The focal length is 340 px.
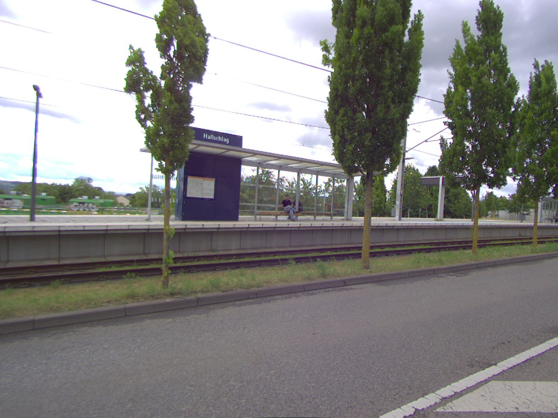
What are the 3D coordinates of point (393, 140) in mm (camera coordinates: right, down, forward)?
(2962, -1682, 8724)

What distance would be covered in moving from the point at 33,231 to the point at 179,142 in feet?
20.9

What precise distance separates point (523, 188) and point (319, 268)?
13.4m

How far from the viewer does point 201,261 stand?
10.0 metres

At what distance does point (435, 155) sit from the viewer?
1288 centimetres

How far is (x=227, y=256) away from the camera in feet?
38.2

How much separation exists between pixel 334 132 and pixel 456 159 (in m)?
5.98

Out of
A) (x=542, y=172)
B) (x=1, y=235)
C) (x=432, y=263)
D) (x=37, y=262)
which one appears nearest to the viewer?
(x=432, y=263)

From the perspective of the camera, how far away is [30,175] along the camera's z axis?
11719mm

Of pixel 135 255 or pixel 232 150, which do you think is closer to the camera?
pixel 135 255

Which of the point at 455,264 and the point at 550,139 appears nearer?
the point at 455,264

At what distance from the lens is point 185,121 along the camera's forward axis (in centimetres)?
670

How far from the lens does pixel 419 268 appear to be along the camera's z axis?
8228mm

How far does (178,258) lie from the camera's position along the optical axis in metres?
11.0

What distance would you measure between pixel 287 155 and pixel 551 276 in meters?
9.99

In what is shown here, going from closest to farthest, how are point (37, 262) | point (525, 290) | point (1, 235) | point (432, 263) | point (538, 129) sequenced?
point (525, 290)
point (432, 263)
point (37, 262)
point (1, 235)
point (538, 129)

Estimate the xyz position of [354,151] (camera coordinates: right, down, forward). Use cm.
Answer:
(196, -144, 885)

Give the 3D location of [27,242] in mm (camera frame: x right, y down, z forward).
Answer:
(-7317, 946, 10342)

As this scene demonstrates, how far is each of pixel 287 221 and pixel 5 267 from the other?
8978 millimetres

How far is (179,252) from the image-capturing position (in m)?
11.9

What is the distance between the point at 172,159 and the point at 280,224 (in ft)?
25.6

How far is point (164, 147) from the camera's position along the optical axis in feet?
21.8

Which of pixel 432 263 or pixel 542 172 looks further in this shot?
pixel 542 172
